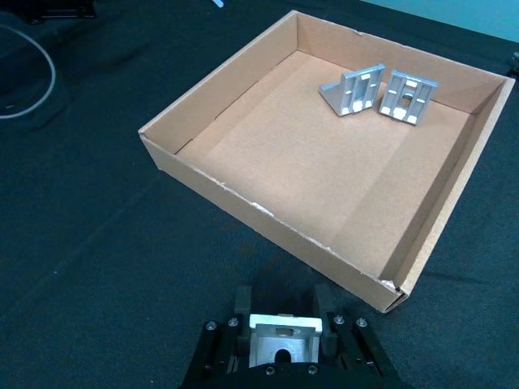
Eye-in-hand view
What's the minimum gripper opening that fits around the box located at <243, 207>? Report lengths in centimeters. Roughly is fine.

20 cm

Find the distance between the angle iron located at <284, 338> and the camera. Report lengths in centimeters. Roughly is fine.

16 cm

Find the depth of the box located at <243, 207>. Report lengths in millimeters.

204 mm

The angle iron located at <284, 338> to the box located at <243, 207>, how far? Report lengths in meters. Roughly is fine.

0.08 m

